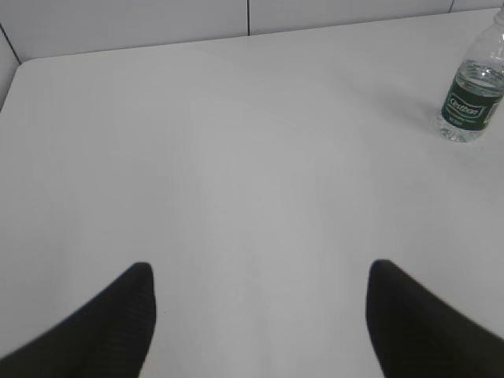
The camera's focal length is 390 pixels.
[request] Is the bottle sitting left or right of the fingertips?
[reply] right
[request] What forward distance along the approach axis separates the fingertips from the bottle?
[reply] 34.4 centimetres
[request] If I want the jaws centered on the bottle vertically in the wrist view, how far up or down do I go?
[reply] up 0.8 centimetres
